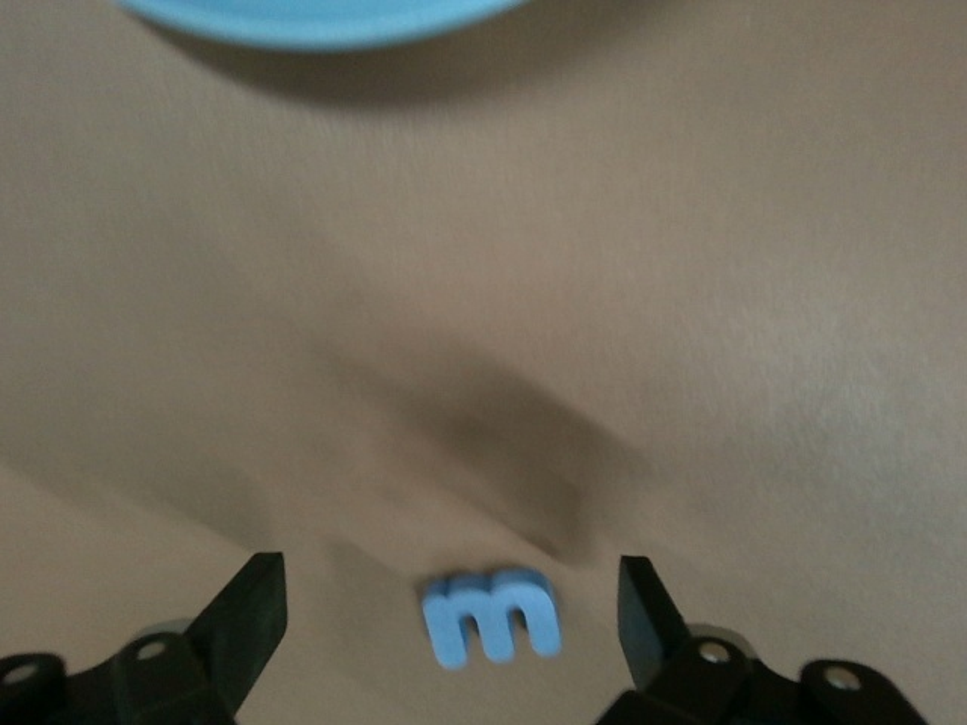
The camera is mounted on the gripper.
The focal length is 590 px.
Input: Are my fingertips within 0.3 m of the blue plate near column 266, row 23? Reply YES or NO.
Output: YES
